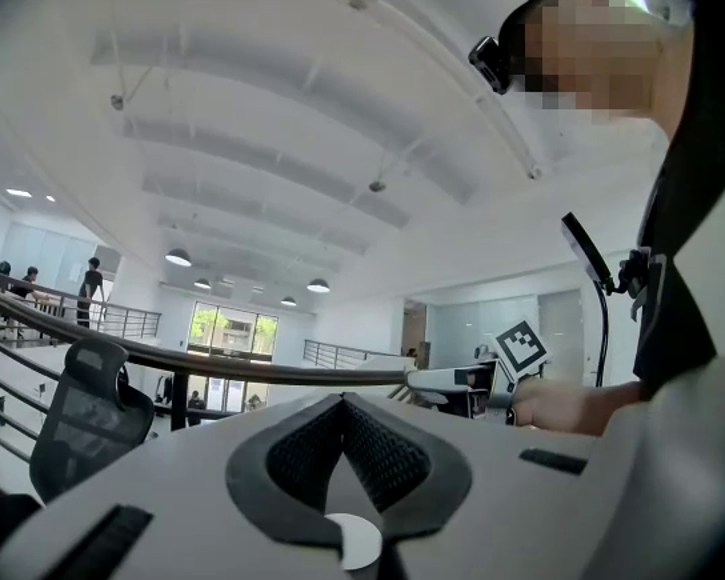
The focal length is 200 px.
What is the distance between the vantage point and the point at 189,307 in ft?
17.708

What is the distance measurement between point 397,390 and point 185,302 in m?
6.995

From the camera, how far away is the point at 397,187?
333.2cm

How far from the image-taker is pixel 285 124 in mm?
2238

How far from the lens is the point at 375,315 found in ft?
16.458

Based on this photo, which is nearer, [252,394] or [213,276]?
[213,276]

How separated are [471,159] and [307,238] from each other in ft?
12.943

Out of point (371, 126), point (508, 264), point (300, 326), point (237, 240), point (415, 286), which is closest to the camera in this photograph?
point (371, 126)

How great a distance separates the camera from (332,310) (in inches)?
259.96

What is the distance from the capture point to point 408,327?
5.656 meters

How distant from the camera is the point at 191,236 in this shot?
458.1 cm

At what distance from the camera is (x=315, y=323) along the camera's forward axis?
7406 millimetres

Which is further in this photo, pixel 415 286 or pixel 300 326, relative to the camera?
pixel 300 326

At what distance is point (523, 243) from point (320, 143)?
126.58 inches

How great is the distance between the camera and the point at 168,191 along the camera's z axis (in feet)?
9.818

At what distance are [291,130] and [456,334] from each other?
5.470 meters

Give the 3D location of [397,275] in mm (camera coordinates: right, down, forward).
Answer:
(755, -313, 4289)

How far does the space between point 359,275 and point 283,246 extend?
2.382 metres

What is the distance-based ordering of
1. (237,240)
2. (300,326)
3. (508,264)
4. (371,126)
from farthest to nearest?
(300,326), (237,240), (508,264), (371,126)

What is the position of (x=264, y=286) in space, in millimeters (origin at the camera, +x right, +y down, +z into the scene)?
(-3410, -149, 6551)

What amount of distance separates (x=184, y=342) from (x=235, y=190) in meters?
5.295

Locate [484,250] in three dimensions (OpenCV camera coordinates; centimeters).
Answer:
(187.9, -61.5, 287.0)

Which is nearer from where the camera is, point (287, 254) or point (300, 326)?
point (287, 254)
